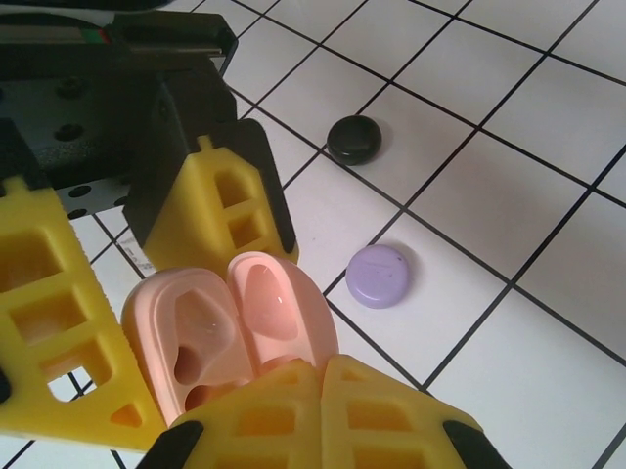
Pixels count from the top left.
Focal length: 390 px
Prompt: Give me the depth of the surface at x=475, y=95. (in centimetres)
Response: The camera is separated from the surface at x=475, y=95 by 34.9 cm.

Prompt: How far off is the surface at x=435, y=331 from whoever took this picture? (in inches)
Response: The z-distance from the camera to the surface at x=435, y=331 is 11.0 in.

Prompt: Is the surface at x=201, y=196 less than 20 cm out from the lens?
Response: Yes

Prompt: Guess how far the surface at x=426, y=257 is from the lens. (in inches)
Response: The distance from the camera to the surface at x=426, y=257 is 11.9 in.

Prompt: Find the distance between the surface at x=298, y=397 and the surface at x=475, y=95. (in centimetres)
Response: A straight line from the surface at x=298, y=397 to the surface at x=475, y=95 would be 35.5 cm long.

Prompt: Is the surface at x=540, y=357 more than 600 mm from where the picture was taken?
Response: No

